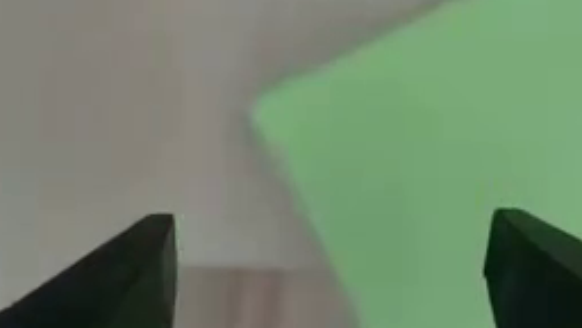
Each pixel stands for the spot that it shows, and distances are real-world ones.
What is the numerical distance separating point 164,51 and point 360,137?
39 mm

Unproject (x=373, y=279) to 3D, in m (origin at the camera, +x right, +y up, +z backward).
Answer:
(0.016, -0.023, -0.148)

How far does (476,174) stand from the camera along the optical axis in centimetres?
14.4

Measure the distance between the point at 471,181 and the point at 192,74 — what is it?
58 mm

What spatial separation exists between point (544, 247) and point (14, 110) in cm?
8.7

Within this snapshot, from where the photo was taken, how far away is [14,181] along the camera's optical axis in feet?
0.42

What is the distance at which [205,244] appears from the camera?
0.14 metres

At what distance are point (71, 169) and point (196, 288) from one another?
33 mm

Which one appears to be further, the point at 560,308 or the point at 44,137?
the point at 44,137

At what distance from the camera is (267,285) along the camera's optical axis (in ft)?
0.48

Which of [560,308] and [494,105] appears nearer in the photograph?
[560,308]

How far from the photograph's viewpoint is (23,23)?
0.12m

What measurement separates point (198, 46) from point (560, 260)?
0.07 m

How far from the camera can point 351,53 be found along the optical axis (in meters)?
0.13

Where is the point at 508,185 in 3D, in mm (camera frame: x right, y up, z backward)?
(42, -4, -146)

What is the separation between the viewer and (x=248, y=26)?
12.7 centimetres

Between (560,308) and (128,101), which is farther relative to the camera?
(128,101)

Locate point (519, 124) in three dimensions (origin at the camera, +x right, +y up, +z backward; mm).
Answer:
(44, 8, -142)

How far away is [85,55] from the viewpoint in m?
0.12

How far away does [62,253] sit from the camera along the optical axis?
0.14m

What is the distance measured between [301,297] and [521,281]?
61 millimetres
